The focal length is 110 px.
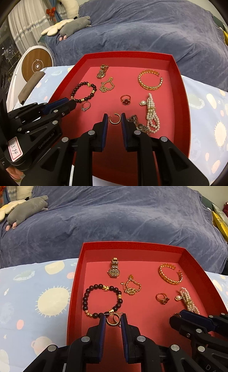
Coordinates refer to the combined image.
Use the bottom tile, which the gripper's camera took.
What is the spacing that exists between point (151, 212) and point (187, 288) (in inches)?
27.07

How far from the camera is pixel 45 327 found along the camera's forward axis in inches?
5.15

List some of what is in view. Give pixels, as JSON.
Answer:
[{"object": "beaded bracelet", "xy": [103, 300]}]

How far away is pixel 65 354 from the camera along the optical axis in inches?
2.43

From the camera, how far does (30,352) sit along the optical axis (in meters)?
0.098

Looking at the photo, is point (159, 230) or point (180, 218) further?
point (180, 218)

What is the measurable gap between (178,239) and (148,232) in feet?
0.716

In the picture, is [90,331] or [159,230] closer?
[90,331]

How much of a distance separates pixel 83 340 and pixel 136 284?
14.8cm

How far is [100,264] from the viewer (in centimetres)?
23.3

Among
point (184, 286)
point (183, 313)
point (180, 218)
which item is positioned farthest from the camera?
point (180, 218)

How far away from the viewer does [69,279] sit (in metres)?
0.202

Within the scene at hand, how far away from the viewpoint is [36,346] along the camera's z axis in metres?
0.107

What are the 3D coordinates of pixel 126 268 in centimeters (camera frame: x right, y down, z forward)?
(2.7, -2.2, 22.8)

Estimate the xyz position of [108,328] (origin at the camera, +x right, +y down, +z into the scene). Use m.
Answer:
(-0.008, 0.067, 0.141)

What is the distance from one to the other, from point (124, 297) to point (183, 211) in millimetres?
1146

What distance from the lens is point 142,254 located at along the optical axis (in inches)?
9.26

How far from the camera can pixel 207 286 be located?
161 mm
